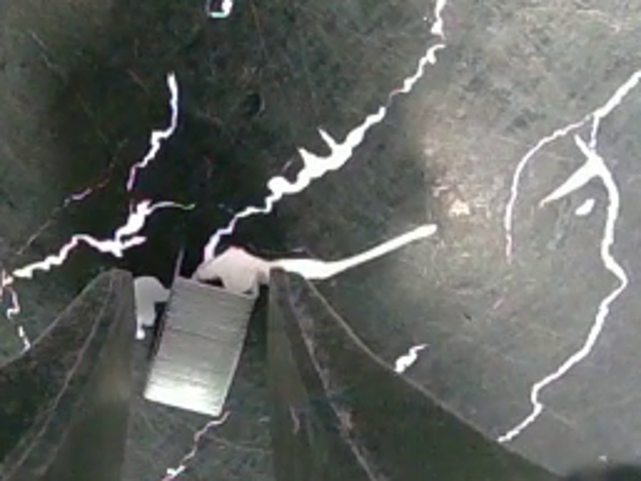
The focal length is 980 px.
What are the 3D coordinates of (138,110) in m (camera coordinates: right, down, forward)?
(-0.026, -0.018, 0.136)

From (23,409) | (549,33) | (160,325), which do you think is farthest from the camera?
(160,325)

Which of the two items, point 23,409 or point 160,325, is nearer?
point 23,409

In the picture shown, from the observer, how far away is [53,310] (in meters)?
0.154

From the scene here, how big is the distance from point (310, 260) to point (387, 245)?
0.012 m

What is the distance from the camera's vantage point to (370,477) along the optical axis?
0.250 feet

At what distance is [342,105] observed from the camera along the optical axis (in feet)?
0.448

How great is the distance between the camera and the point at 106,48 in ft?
0.430

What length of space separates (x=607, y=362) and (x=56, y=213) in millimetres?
89

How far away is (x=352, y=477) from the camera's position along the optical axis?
0.251 feet

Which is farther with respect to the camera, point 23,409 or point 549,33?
point 549,33

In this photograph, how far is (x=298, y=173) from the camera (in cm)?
14.2

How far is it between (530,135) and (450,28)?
20mm

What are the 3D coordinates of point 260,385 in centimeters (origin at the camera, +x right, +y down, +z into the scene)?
(-1.0, 2.3, 16.2)

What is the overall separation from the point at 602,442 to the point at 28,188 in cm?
10.2

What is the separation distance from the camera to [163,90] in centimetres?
13.5

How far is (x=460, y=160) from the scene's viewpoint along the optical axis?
5.57 inches

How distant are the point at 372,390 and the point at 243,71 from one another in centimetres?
5.3

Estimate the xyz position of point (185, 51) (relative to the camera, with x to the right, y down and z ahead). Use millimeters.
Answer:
(-18, -26, 132)

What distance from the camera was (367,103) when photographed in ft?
0.448

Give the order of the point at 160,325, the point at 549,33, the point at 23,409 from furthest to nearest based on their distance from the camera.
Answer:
the point at 160,325
the point at 549,33
the point at 23,409
